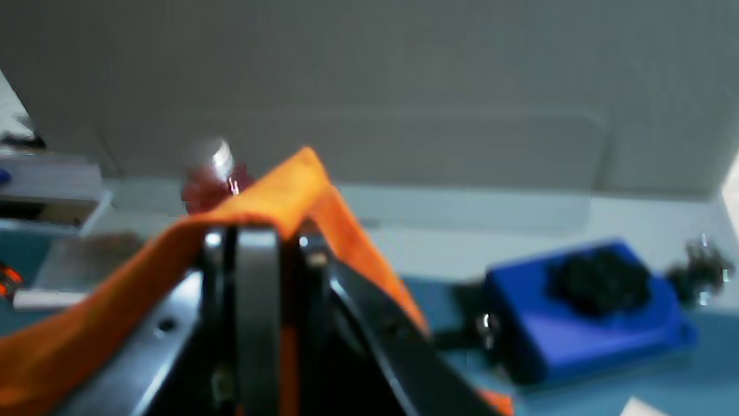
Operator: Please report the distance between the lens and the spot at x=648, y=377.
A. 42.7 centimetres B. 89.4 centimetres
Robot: A.
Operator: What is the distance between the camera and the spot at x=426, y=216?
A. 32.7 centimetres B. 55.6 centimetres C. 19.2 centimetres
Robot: B.
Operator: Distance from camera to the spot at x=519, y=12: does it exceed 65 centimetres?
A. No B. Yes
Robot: A.
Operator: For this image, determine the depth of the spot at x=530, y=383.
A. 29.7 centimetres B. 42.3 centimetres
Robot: B.
